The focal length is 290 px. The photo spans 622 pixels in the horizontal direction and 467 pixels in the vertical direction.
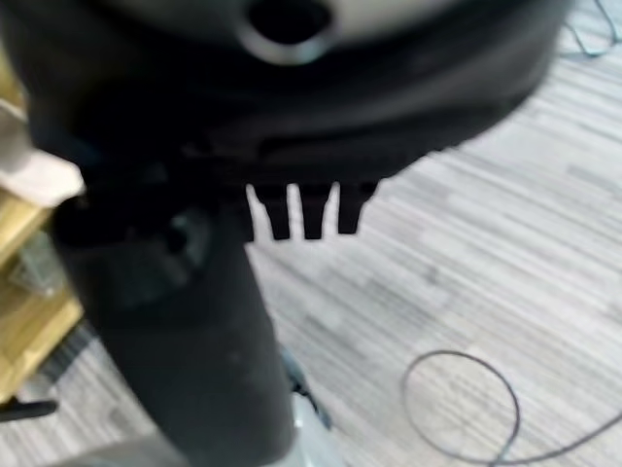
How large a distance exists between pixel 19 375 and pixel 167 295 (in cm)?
64.3

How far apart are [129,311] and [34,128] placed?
0.040 m

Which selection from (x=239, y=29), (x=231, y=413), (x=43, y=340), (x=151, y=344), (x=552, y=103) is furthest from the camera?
(x=552, y=103)

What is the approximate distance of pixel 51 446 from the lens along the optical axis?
0.536 m

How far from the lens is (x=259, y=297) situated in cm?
8.9

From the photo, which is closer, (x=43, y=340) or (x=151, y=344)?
(x=151, y=344)

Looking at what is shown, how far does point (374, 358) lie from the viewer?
1.684ft

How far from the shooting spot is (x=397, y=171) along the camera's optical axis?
0.069 metres

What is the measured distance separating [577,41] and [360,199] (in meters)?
0.992

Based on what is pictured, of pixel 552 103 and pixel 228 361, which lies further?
pixel 552 103

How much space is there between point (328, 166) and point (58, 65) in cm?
4.9

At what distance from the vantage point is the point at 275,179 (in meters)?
0.069

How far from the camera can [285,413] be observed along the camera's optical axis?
0.111 m

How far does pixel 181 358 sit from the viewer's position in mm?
73

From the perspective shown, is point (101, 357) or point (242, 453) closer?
point (242, 453)

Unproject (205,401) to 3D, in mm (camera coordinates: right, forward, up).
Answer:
(-29, 83, -45)

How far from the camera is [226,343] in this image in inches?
3.11

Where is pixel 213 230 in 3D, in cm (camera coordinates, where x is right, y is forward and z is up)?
(-2.3, 6.9, 0.3)

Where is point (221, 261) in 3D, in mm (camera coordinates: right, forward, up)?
(-22, 72, -5)

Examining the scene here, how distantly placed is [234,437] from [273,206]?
0.076 meters

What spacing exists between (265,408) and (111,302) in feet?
0.205

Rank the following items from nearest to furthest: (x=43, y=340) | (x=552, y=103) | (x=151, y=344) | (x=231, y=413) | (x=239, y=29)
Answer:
(x=239, y=29), (x=151, y=344), (x=231, y=413), (x=43, y=340), (x=552, y=103)

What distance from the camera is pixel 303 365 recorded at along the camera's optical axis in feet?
1.728
